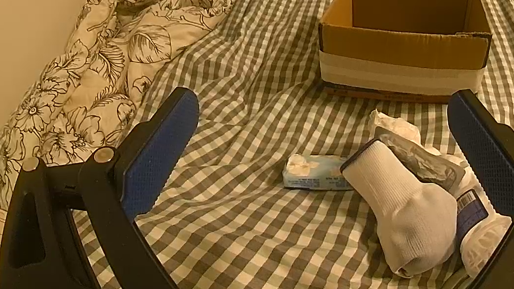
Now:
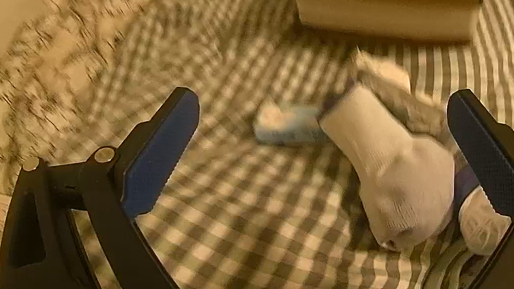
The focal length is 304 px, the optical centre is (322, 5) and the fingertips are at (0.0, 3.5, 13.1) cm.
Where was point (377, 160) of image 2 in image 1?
[392, 203]
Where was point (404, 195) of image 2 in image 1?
[415, 231]
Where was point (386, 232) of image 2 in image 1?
[399, 261]
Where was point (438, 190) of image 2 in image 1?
[443, 228]
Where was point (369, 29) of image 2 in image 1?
[384, 88]
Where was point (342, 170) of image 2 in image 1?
[361, 211]
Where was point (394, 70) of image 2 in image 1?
[406, 125]
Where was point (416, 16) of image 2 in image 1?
[427, 77]
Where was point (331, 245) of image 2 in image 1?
[353, 272]
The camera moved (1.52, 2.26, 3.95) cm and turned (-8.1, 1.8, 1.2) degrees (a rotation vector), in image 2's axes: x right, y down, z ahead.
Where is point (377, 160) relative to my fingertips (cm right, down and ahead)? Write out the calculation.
Same point in image 1: (392, 203)
Lens distortion: too large to triangulate
Depth by eye ≈ 18.7 cm
Right of the camera ≈ 3.8 cm
Down from the camera ≈ 10.7 cm
From the fingertips = (right, down, depth) − fingertips = (3.8, 10.7, 18.7) − (0.0, 3.5, 13.1) = (3.8, 7.2, 5.6) cm
Between the fingers? no
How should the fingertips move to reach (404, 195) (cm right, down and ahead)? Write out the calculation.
Same point in image 1: (415, 231)
Lens distortion: too large to triangulate
Depth by eye ≈ 16.1 cm
Right of the camera ≈ 5.3 cm
Down from the camera ≈ 12.2 cm
From the fingertips = (right, down, depth) − fingertips = (5.3, 12.2, 16.1) − (0.0, 3.5, 13.1) = (5.3, 8.7, 3.0) cm
Between the fingers? no
